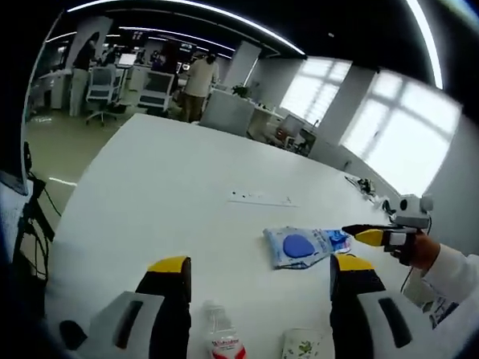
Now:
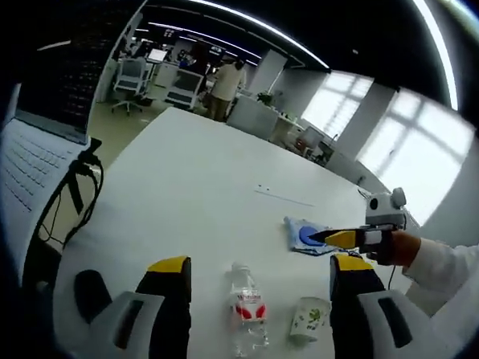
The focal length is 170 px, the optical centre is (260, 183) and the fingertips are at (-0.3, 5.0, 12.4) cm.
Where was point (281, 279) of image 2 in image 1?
[266, 307]
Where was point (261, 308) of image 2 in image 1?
[241, 352]
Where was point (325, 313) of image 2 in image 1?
[317, 342]
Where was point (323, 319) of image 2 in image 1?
[315, 349]
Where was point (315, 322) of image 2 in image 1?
[306, 354]
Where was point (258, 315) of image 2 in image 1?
out of view
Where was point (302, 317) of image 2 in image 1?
[291, 351]
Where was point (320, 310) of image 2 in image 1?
[311, 341]
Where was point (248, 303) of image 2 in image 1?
[225, 350]
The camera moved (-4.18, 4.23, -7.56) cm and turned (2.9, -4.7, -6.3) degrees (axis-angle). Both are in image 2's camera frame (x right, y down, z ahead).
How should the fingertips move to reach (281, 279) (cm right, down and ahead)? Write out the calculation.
Same point in image 1: (266, 307)
Lens distortion: too large to triangulate
Depth ≈ 33.0 cm
Right of the camera ≈ 4.6 cm
Down from the camera ≈ 21.3 cm
Offset = (right, down, depth) − fingertips = (4.6, 21.3, 33.0) − (-0.3, 5.0, 12.4) = (4.9, 16.3, 20.6) cm
Between the fingers? no
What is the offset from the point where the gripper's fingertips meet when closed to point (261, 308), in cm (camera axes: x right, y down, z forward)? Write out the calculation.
Same point in image 1: (241, 352)
Lens distortion: too large to triangulate
Depth ≈ 20.4 cm
Right of the camera ≈ 0.1 cm
Down from the camera ≈ 18.8 cm
Offset = (right, down, depth) − fingertips = (0.1, 18.8, 20.4) − (-0.3, 5.0, 12.4) = (0.4, 13.8, 8.0) cm
Between the fingers? no
